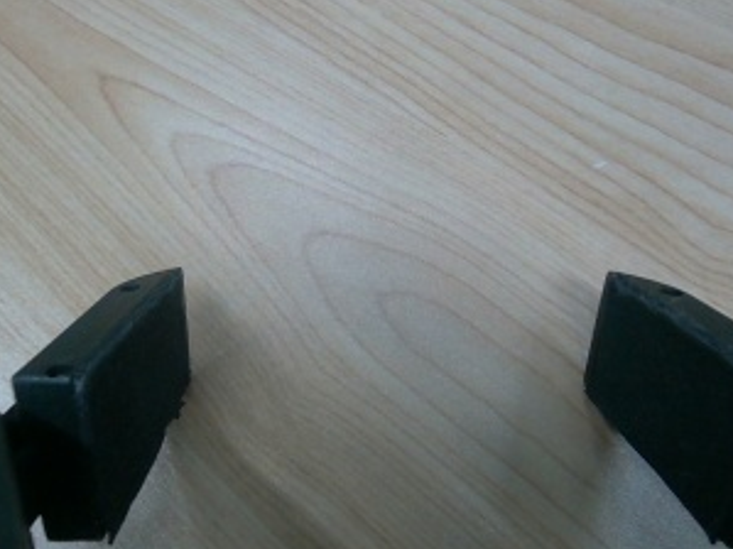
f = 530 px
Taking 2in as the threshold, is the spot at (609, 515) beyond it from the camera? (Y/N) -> Y
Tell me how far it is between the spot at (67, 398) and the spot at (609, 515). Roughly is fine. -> About 4in apart.
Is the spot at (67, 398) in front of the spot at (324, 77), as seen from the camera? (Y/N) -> Y
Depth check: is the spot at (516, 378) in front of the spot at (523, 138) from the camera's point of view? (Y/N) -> Y
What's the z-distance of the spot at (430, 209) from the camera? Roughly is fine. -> Estimated at 5in.
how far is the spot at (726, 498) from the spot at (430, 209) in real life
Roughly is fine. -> I get 3in.
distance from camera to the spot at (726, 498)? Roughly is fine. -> It's roughly 3in from the lens.
